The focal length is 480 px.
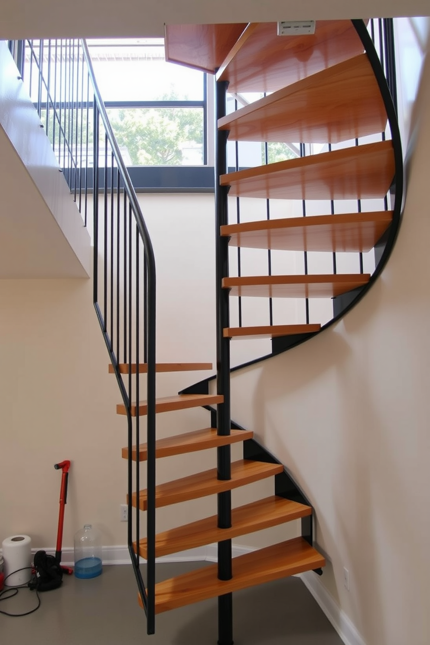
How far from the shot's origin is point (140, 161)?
13.3 ft

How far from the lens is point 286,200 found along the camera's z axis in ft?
11.6

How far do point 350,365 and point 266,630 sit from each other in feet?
4.45

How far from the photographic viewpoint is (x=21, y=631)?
7.88 feet

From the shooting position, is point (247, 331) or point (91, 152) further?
point (91, 152)

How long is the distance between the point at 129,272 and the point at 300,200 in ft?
6.00

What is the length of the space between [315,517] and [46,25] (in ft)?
8.21

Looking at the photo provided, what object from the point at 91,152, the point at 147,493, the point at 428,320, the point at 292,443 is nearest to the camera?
the point at 428,320

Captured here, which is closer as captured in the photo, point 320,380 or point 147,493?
point 147,493

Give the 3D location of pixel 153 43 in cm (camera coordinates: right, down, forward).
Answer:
(-53, -240, 417)

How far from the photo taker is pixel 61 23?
1369 millimetres

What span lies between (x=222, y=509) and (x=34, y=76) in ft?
12.2

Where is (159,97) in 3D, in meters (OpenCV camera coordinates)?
(-0.47, -1.89, 4.08)

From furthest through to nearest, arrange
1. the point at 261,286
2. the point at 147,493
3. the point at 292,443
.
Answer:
the point at 292,443, the point at 261,286, the point at 147,493

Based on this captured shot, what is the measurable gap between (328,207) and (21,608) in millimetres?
2919

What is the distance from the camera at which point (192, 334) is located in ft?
11.0

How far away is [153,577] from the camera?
1896 millimetres

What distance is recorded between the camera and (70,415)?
329cm

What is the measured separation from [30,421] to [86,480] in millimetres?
544

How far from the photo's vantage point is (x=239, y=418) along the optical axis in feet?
10.6

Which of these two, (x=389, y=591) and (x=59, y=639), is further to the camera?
(x=59, y=639)

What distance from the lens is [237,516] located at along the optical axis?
2521 millimetres

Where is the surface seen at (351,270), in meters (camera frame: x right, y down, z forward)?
(0.76, -0.29, 2.69)
